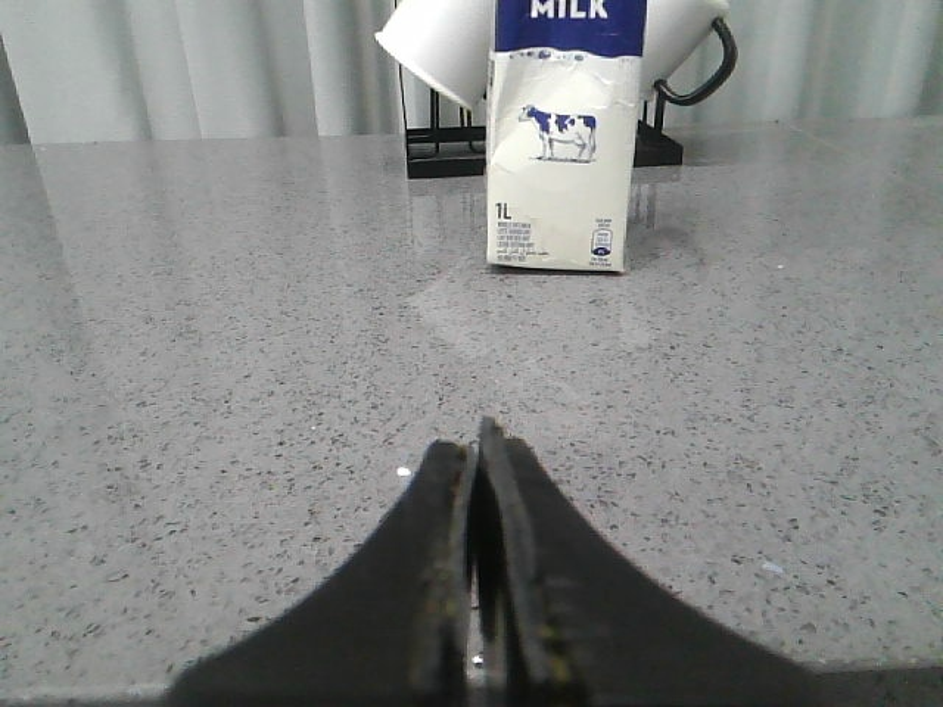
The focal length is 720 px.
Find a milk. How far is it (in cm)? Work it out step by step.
Location: (568, 55)
Opposite edges: (488, 127), (634, 137)
Apparent span = sqrt((634 - 488)^2 + (137 - 127)^2) = 146 px
Real span: about 7.1 cm
Depth = focal length * real span / apparent span = 720 * 7.1 / 146 = 35.0 cm
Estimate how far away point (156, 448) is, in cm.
25.8
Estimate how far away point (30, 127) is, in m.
0.73
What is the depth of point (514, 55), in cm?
34.2
